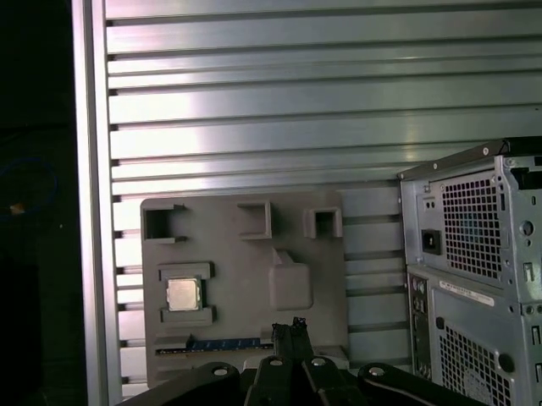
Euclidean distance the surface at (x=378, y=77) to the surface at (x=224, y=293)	299 mm
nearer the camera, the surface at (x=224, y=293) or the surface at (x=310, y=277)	the surface at (x=310, y=277)
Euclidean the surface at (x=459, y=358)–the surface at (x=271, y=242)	199 mm
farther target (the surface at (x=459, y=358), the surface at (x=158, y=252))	the surface at (x=158, y=252)
